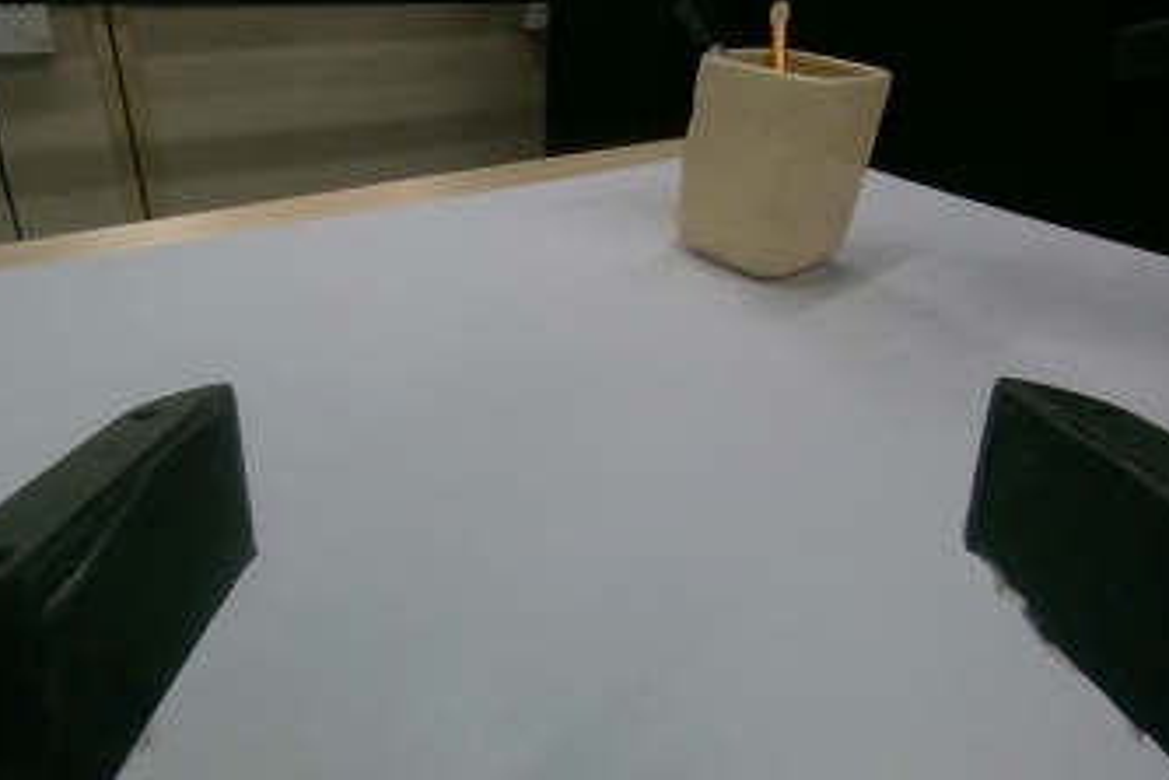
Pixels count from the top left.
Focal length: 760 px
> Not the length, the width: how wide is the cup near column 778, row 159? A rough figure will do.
9 cm
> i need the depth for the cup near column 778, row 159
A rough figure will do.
39 cm
